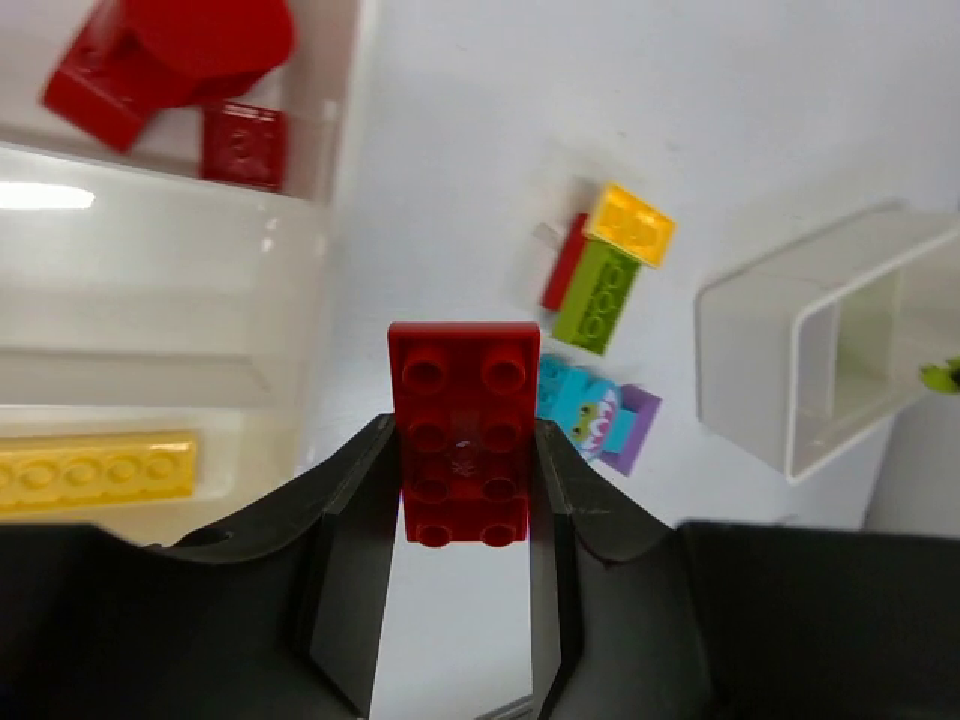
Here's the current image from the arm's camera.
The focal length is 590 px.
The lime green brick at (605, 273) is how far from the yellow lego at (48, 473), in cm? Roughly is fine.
30 cm
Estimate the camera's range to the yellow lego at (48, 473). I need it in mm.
260 mm
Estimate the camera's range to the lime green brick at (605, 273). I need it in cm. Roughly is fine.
35 cm
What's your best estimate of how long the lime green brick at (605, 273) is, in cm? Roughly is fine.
6 cm
